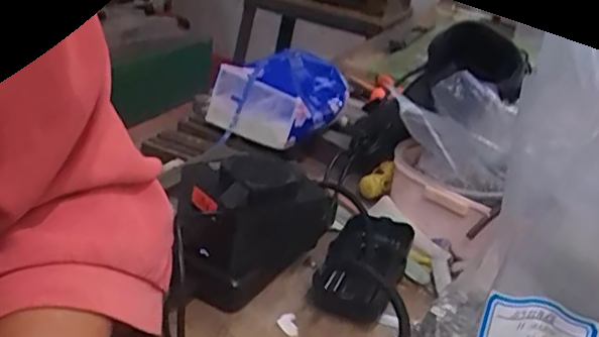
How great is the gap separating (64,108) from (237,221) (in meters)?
0.15

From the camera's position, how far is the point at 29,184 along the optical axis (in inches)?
10.52

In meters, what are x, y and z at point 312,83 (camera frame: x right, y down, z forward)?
(0.012, -0.084, 0.609)

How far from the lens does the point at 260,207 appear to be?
15.10 inches

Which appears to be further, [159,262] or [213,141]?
[213,141]

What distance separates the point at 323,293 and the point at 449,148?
14.8cm

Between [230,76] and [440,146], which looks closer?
[440,146]

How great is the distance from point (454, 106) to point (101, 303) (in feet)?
0.99

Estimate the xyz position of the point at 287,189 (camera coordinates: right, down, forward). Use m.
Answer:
(-0.007, 0.013, 0.382)

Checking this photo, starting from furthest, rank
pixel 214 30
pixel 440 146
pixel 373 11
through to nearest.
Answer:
pixel 214 30 → pixel 373 11 → pixel 440 146

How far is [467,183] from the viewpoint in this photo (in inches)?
18.63

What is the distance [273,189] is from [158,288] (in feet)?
0.30

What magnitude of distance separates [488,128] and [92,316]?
12.45 inches

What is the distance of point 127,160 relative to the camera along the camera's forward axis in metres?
0.32

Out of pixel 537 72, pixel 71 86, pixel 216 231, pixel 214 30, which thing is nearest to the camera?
pixel 71 86

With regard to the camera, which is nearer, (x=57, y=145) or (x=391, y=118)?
(x=57, y=145)

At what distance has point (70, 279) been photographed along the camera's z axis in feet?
0.90

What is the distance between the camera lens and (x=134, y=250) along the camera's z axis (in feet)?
0.99

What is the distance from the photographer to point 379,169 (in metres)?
0.56

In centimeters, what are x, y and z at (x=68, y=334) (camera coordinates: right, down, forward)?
(-9.8, 7.0, 26.0)

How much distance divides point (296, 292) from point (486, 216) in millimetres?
141

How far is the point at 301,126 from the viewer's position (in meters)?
0.54

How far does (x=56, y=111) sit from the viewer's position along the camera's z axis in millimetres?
256
